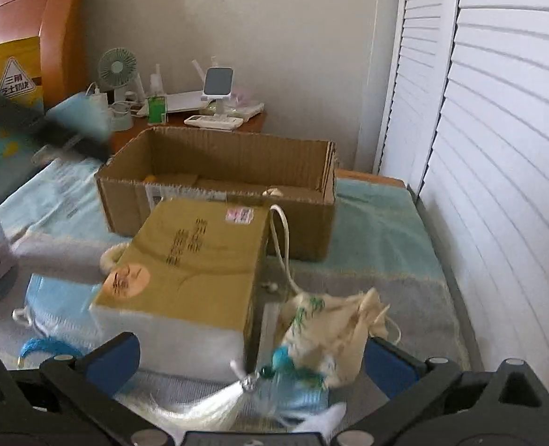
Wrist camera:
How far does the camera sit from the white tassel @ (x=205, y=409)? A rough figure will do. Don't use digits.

One hundred seventy-eight millimetres.

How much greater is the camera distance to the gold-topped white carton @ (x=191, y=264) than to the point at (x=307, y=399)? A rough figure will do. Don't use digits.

Thirty-nine millimetres.

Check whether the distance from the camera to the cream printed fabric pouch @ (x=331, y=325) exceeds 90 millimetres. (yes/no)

Yes.

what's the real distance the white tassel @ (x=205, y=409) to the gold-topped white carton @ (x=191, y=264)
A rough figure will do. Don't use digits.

Ninety-one millimetres.

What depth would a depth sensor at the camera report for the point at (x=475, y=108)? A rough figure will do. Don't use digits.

Three hundred twelve millimetres.

